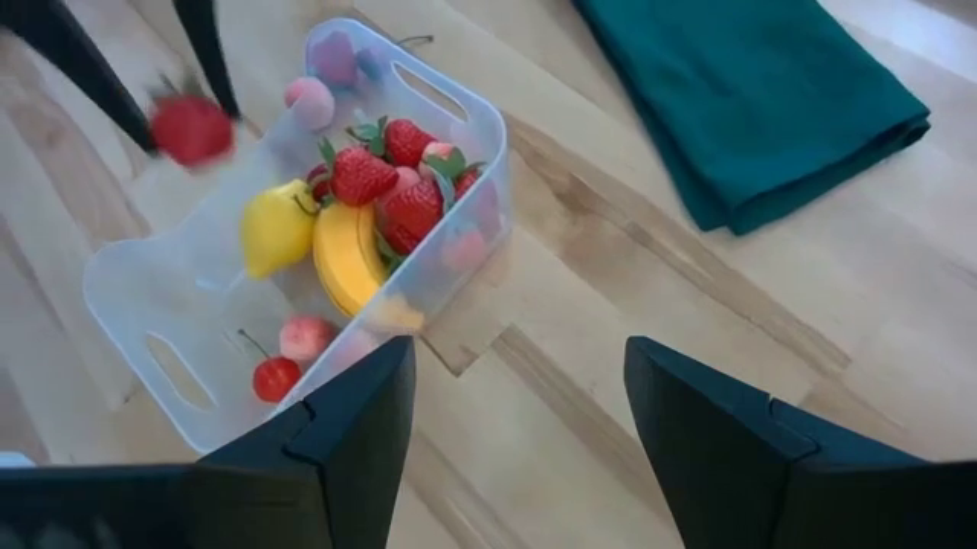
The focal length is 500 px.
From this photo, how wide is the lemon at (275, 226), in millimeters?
49 mm
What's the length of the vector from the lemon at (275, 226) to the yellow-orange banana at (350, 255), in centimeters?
5.1 cm
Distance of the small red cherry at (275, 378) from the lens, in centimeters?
27.0 cm
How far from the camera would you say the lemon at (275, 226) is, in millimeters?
283 mm
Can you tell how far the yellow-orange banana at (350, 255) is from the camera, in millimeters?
271 mm
